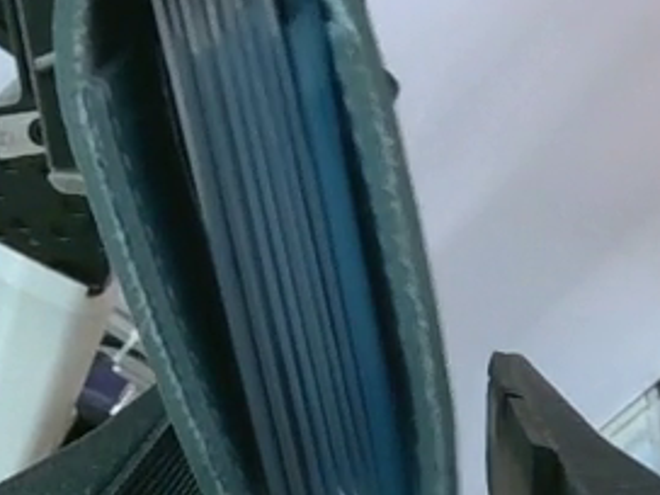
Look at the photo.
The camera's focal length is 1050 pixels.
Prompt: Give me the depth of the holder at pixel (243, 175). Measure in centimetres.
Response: 8.5 cm

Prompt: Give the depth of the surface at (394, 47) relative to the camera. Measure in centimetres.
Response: 66.3 cm

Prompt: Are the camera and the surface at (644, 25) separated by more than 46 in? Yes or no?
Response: No

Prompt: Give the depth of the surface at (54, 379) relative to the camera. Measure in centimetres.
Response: 43.1 cm

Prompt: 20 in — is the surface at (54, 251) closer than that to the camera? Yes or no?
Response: Yes

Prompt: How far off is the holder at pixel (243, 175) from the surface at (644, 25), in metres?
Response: 0.593 m

